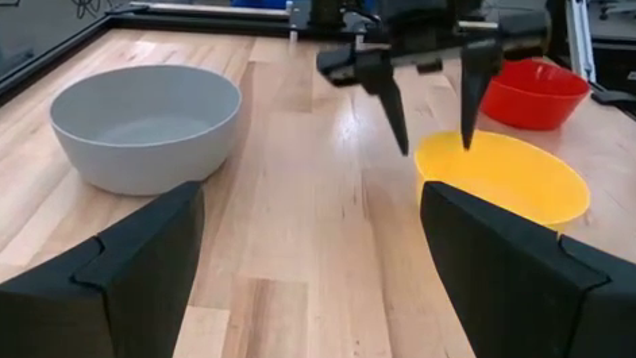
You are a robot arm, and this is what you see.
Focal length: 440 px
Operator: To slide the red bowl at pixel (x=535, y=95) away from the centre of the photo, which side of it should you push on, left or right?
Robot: left
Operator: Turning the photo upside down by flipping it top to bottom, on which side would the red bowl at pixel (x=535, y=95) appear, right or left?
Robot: right
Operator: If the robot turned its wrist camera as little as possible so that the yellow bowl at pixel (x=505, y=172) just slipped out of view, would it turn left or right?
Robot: left
